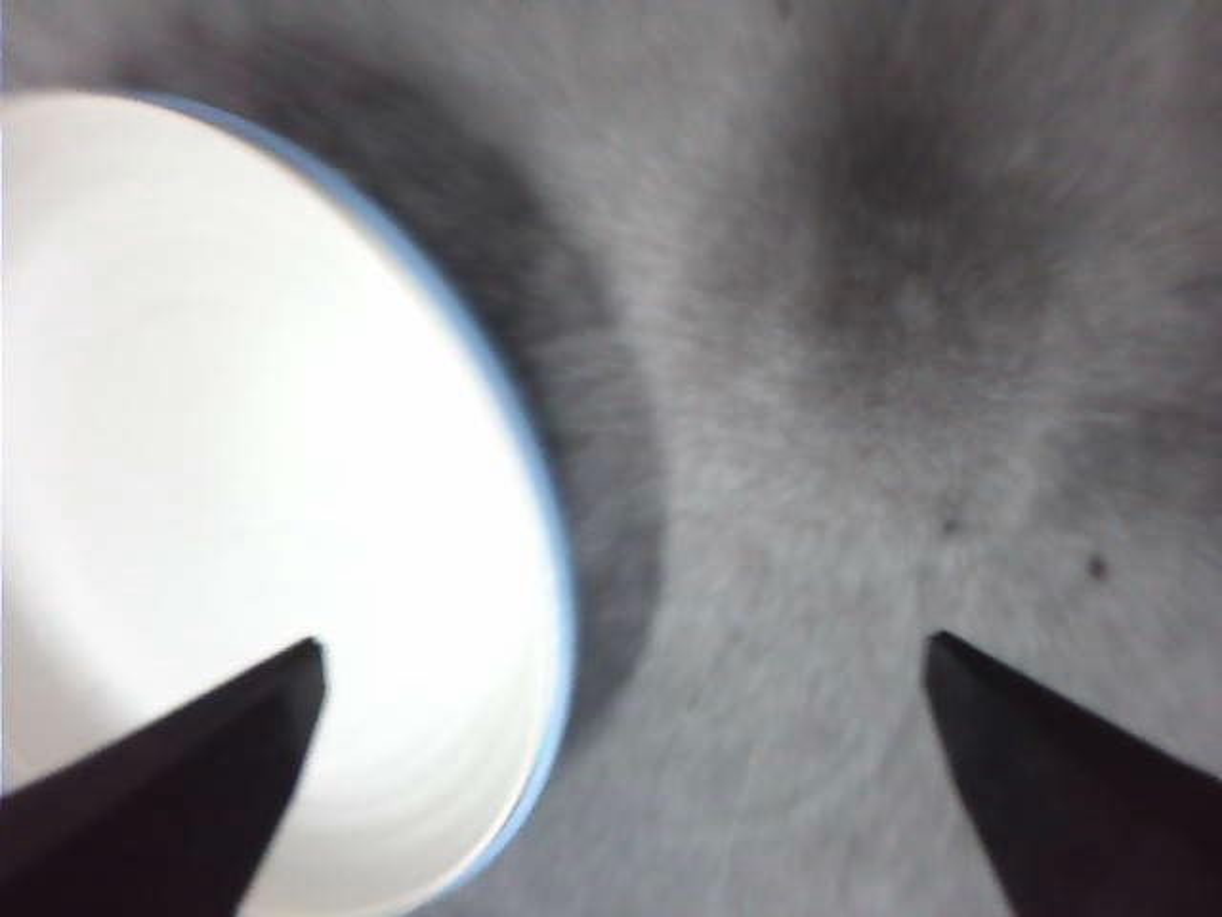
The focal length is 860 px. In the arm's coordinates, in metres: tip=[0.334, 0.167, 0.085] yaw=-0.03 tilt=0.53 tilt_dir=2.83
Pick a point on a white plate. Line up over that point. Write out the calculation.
White plate: pixel (212, 518)
Spot straight below the gripper: (776, 543)
Offset right in the picture ≈ -0.152 m
Offset up in the picture ≈ -0.015 m (as if seen from straight overhead; perspective puts the point's pixel above the landing spot)
Picture right, in the arm's axes = (cos(yaw), sin(yaw)) = (cos(-0.03), sin(-0.03)) = (1.000, -0.030)
Picture up, in the arm's axes = (-sin(yaw), cos(yaw)) = (0.030, 1.000)
Move = offset right * picture right + offset up * picture up = -0.152 * (1.000, -0.030) + (-0.015) * (0.030, 1.000) = (-0.152, -0.010) m
Goal = tip + move = (0.334, 0.167) + (-0.152, -0.010) = (0.182, 0.157) m
Distance to move = sqrt((-0.152)^2 + (-0.010)^2) = 0.152 m
Already lined up (within 0.02 m)? 0.152 >= 0.02, so no
